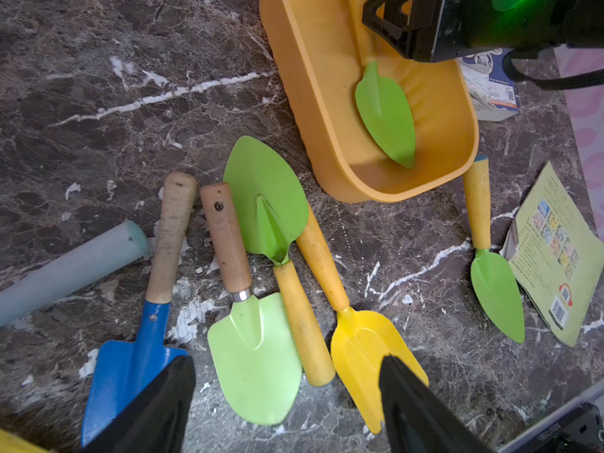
> how far away is the point at (216, 276) from the camera in this shot
(a) 125 millimeters (b) 211 millimeters (c) 359 millimeters (d) 609 millimeters
(b)
> camera to the point at (30, 131) distance pls
(a) 171 millimeters (b) 288 millimeters
(a)
> I need to know if the point at (573, 273) is closer than 930 millimeters to the camera.
(a) Yes (b) No
(a)
> In the actual world, the point at (374, 379) is how far from the point at (573, 273)?
(a) 801 millimeters (b) 177 millimeters (c) 83 millimeters (d) 376 millimeters
(d)
> camera to the point at (374, 379) distance pls
(a) 453 millimeters (b) 241 millimeters
(b)
> What's the depth to the point at (402, 344)?
(a) 872 millimeters (b) 461 millimeters (c) 1649 millimeters (d) 244 millimeters
(d)
> Along the viewing direction, how far away is the point at (364, 99)?
(a) 279 millimeters (b) 498 millimeters
(a)
> Measure the point at (30, 131) to the point at (402, 329), straight line.
(a) 224 millimeters (b) 363 millimeters
(b)
